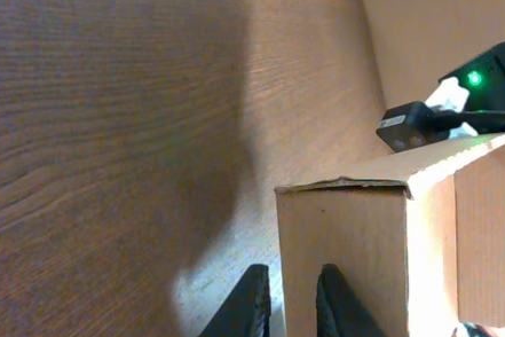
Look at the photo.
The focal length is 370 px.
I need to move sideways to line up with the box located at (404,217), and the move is 2.4 cm to the right.
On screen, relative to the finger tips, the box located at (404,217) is higher.
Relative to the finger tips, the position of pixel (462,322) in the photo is lower.
